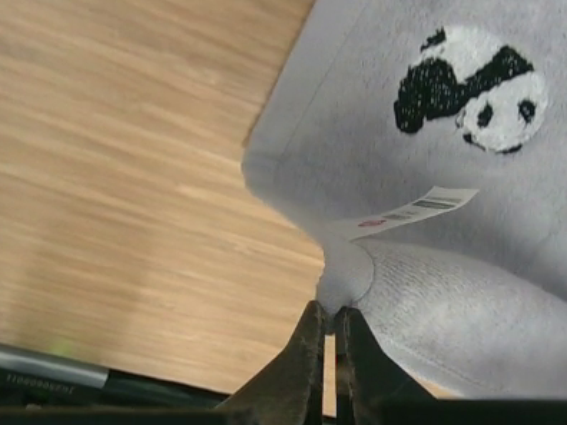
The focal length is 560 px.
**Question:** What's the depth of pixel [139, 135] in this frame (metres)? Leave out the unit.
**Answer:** 0.236

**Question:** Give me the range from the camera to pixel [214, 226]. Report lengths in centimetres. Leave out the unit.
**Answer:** 25.9

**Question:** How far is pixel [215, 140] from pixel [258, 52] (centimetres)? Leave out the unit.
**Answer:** 4.1

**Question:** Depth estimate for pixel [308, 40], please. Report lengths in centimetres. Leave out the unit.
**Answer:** 21.5

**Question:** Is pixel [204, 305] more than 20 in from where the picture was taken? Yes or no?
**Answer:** No.

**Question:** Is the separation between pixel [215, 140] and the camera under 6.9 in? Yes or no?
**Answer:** No.

